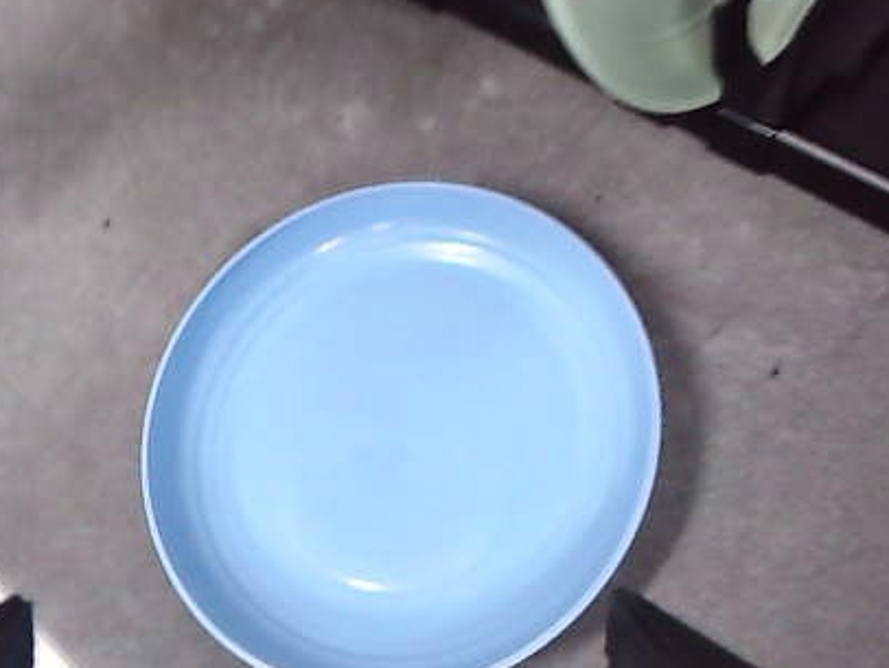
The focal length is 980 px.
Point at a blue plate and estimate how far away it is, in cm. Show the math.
Location: (406, 419)
Edge pixels: (143, 442), (657, 442)
Apparent span = 657 - 143 = 514 px
Real span ≈ 19.5 cm
Distance = focal length · real span / apparent span = 980 · 19.5 / 514 = 37.2 cm
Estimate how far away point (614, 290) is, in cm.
35.5
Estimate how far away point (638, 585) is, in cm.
34.4
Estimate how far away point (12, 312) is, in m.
0.475
